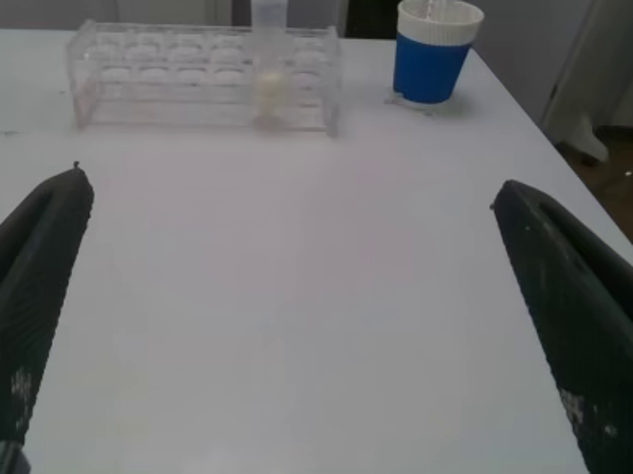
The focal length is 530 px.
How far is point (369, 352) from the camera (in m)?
0.304
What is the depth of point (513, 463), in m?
0.256
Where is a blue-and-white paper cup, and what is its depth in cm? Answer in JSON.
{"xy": [436, 36], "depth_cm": 47.8}
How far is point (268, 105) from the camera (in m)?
0.476
